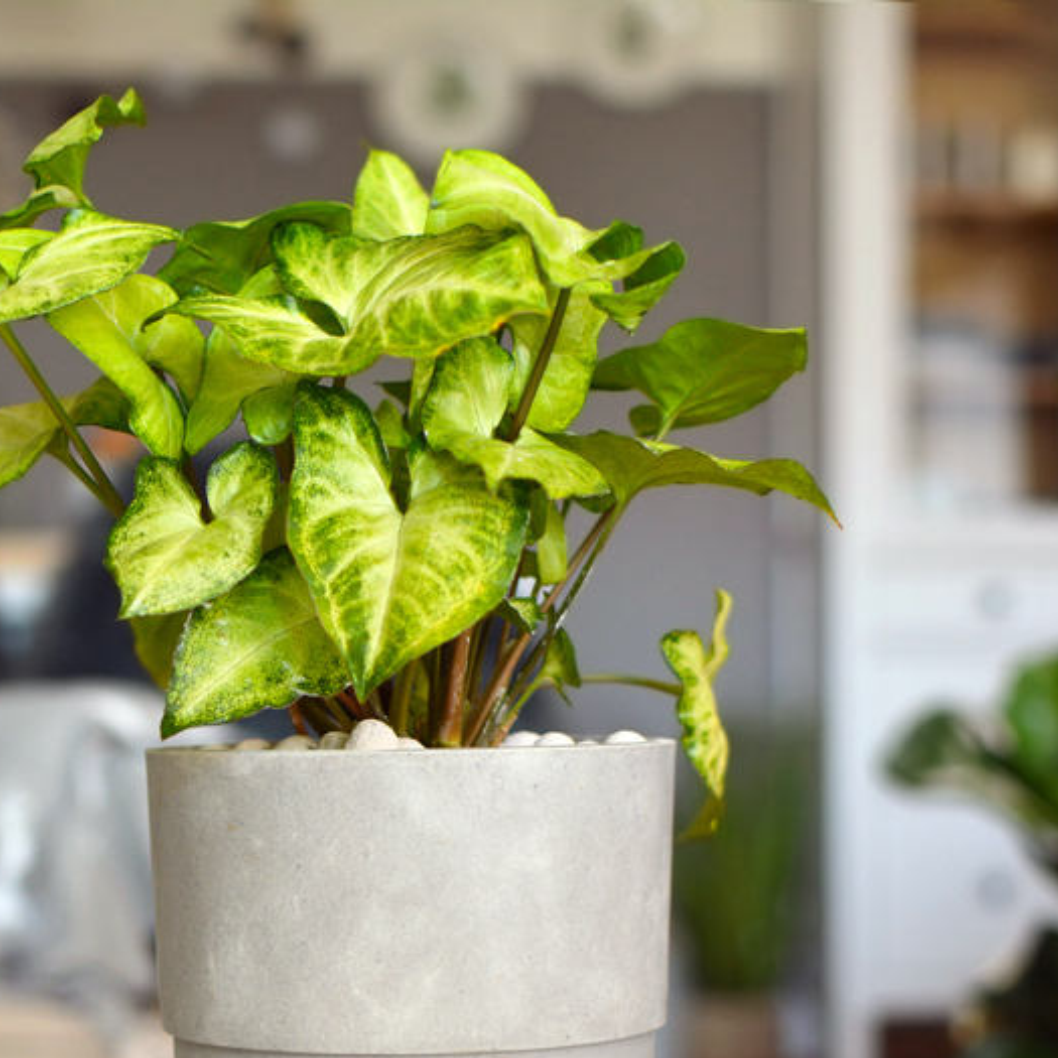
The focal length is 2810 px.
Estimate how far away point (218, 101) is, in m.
3.50
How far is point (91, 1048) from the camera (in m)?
1.59
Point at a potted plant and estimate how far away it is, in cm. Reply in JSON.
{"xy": [369, 617], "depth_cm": 73.5}
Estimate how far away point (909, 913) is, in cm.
324.7
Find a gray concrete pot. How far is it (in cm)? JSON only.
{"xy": [414, 988], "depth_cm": 78.4}
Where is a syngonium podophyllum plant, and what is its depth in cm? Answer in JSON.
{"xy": [327, 472], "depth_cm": 76.2}
